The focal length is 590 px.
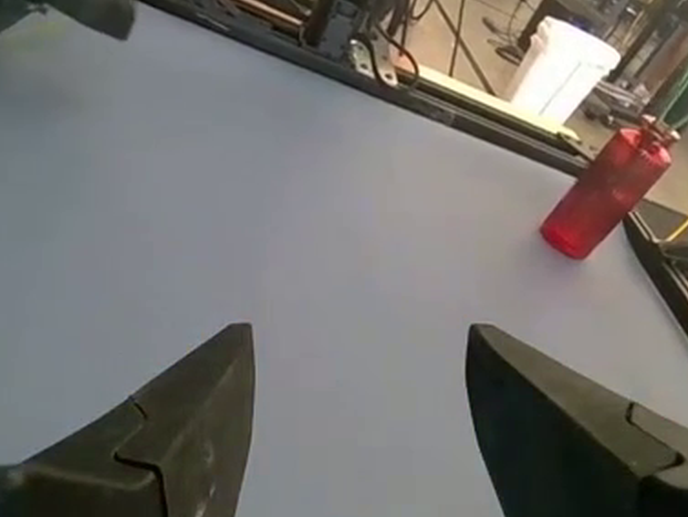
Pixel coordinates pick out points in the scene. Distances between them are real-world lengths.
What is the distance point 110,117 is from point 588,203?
414 mm

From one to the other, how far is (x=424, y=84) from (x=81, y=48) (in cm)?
39.3

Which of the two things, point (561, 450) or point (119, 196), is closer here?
point (561, 450)

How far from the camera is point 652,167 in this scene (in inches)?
20.63

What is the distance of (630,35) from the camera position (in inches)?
170.52

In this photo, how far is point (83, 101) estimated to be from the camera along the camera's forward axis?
0.40 m

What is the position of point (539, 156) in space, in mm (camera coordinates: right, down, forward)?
(232, -122, 717)

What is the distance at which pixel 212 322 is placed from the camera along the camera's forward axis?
313 mm

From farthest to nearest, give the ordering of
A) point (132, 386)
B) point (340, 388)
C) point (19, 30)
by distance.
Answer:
1. point (19, 30)
2. point (340, 388)
3. point (132, 386)

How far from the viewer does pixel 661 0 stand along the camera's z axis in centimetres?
411.0

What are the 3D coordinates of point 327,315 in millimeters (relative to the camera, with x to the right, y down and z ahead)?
(-11, 34, 357)

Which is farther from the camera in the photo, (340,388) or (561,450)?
(340,388)

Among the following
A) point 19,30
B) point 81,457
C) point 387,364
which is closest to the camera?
point 81,457

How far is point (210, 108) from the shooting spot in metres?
0.48

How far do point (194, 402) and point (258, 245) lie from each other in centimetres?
30.7

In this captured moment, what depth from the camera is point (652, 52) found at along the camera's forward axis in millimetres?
4223

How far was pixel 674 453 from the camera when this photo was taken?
6.3cm

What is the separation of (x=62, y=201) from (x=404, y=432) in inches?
9.03

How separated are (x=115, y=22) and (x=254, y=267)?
0.17 meters

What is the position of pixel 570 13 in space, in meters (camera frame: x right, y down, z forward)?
(1.777, -1.931, 4.724)

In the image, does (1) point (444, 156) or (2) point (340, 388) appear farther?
(1) point (444, 156)

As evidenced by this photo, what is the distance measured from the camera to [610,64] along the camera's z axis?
3.19m
